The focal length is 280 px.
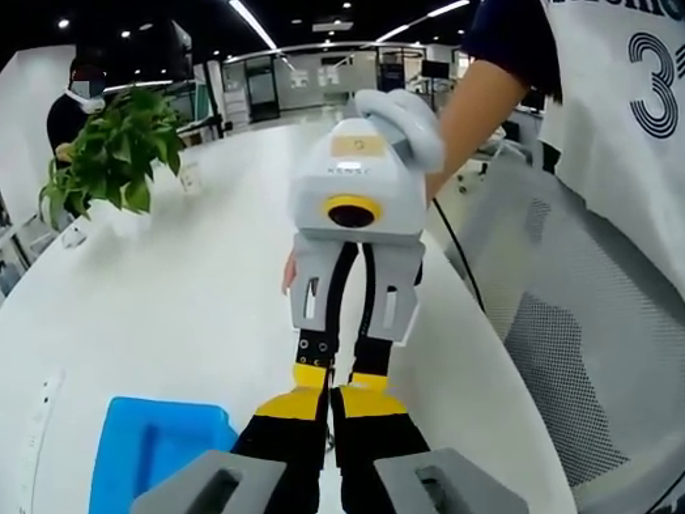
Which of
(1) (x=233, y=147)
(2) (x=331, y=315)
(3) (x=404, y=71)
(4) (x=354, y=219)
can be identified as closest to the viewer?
(4) (x=354, y=219)

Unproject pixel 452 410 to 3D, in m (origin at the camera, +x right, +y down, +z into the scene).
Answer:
(0.099, 0.133, 0.201)

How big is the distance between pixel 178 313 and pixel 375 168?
1.059 ft

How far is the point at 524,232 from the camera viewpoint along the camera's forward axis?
11.24 inches

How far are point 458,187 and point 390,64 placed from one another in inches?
171.87

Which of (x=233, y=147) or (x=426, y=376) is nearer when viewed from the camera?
(x=426, y=376)

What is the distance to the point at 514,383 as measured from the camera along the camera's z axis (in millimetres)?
209

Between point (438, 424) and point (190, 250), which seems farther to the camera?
point (190, 250)

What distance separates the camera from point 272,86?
505.9cm

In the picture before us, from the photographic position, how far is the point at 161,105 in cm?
44.5

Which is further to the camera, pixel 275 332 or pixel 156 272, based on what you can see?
pixel 156 272

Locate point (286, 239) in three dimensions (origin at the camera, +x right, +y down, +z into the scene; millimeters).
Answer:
(-90, -28, 442)

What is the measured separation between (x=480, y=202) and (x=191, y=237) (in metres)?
0.50

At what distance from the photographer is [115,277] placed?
38.5cm

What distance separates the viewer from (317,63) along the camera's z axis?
4889 millimetres

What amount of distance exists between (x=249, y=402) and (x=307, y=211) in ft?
0.62

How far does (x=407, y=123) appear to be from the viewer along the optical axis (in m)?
0.13

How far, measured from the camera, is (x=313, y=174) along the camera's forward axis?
0.412 feet

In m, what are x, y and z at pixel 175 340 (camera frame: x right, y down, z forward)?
(-0.199, 0.100, 0.277)

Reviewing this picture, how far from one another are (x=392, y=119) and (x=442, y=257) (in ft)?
0.92

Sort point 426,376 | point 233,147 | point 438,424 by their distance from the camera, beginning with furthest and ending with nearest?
point 233,147 → point 426,376 → point 438,424

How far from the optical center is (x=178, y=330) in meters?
0.29

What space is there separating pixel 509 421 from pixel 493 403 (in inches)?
0.99
